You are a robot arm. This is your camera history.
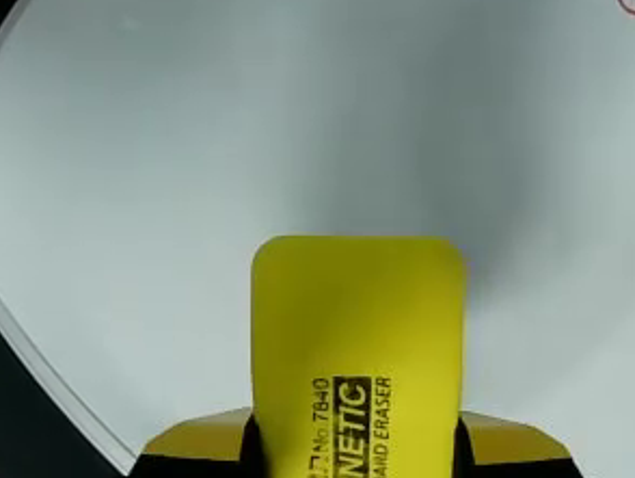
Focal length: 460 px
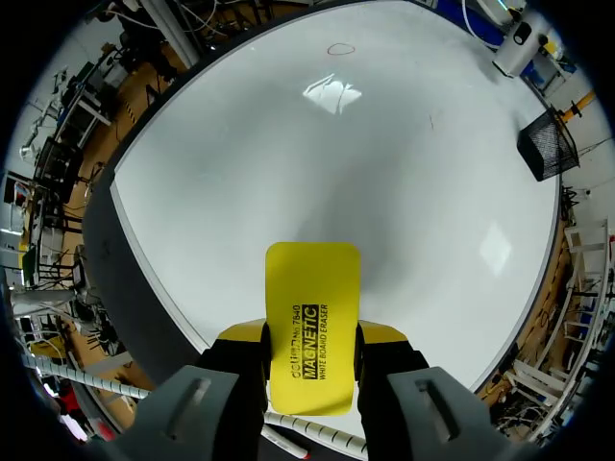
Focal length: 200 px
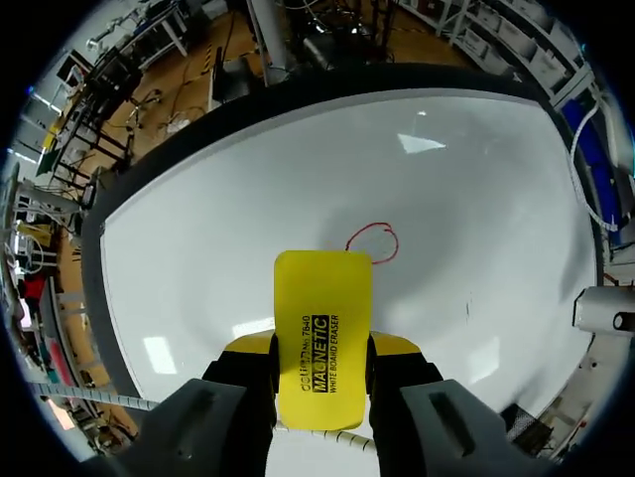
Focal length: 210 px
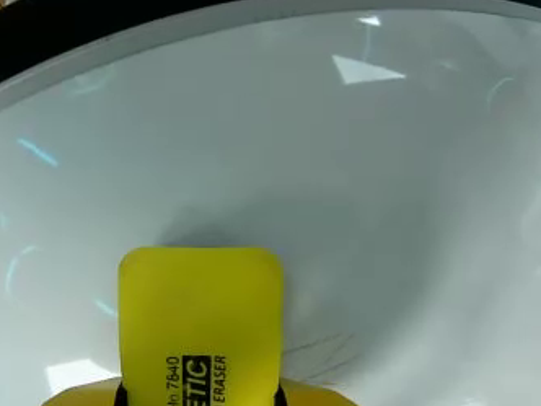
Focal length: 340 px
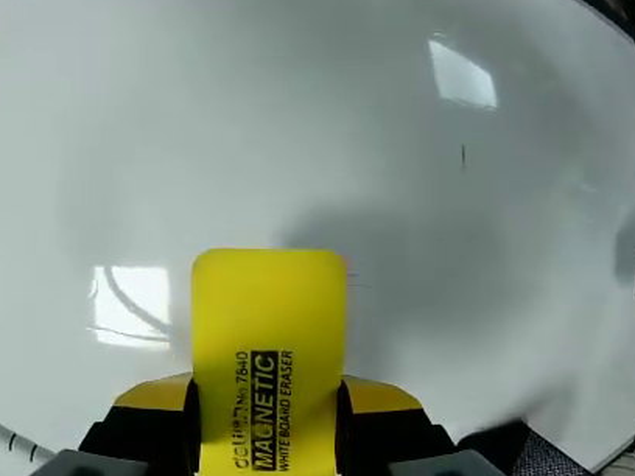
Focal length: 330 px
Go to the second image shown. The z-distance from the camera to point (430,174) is 0.164 meters.
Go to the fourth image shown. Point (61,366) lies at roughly 0.105 meters from the camera.
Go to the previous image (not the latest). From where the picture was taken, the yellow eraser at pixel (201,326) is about 0.085 meters away.
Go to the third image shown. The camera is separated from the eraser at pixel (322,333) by 0.087 meters.
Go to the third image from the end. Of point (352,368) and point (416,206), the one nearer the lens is point (352,368).
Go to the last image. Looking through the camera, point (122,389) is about 0.162 meters away.
